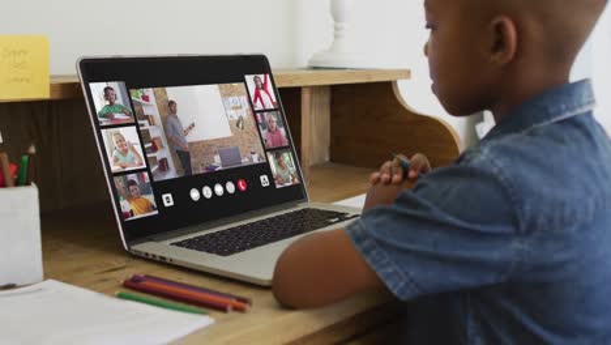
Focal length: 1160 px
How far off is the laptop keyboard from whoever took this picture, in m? Around 1.50 meters.
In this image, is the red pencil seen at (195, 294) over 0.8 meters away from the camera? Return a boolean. True
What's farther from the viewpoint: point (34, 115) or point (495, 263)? I'd go with point (34, 115).
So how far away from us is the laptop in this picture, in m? Its depth is about 1.58 meters.
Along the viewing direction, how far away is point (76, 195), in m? Around 1.75 meters.
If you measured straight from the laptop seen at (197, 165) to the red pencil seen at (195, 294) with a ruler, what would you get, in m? It's about 0.34 meters.
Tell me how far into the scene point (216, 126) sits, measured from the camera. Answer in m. The depth is 1.63 meters.
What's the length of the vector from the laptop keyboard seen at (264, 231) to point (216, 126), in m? Looks like 0.20 meters.
